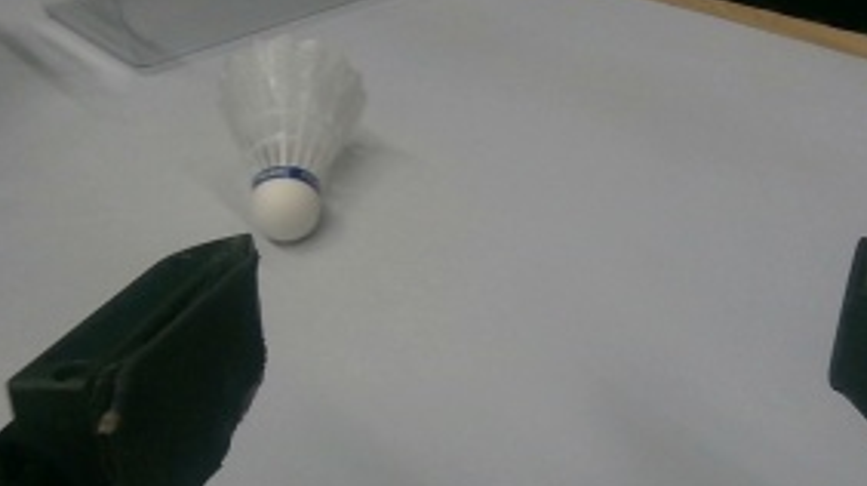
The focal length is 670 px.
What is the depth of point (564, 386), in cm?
20.6
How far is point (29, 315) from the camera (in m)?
0.229
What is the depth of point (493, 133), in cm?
32.9
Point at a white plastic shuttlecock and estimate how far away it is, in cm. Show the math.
Location: (290, 84)
Edges: (244, 150), (359, 118)
Size in pixels = √((359 − 244)² + (150 − 118)²) = 119 px
Real size ≈ 5.2 cm
Depth = focal length × real size ÷ size in pixels = 670 × 5.2 ÷ 119 = 29.3 cm
